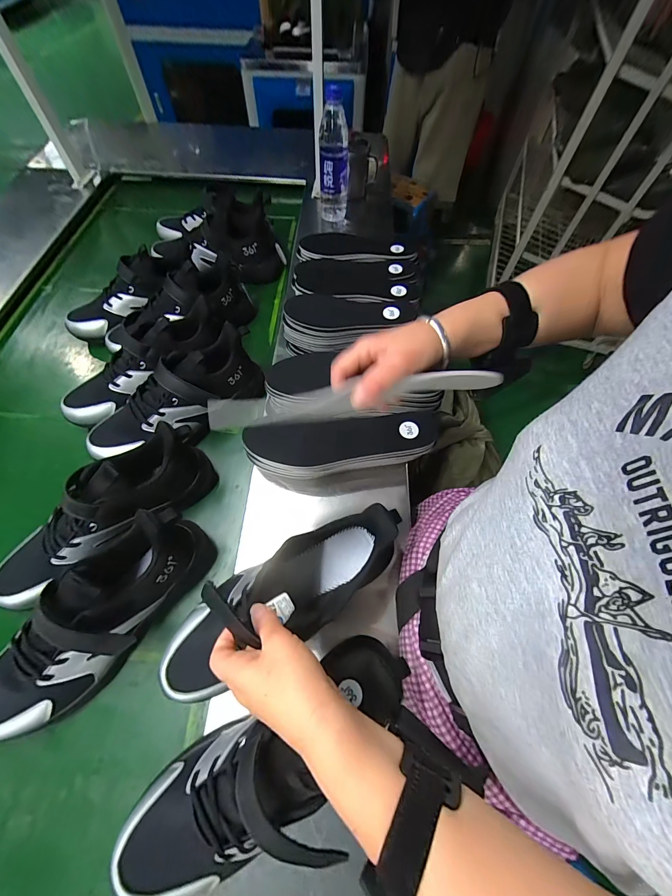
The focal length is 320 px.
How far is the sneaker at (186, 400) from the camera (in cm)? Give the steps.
Edge pixels: (92, 457), (245, 349)
True size across the view ≈ 29.2 cm
Size in pixels = √((245 − 92)² + (457 − 349)²) = 187 px
Distance = focal length × true size / size in pixels = 320 × 29.2 / 187 = 50.0 cm
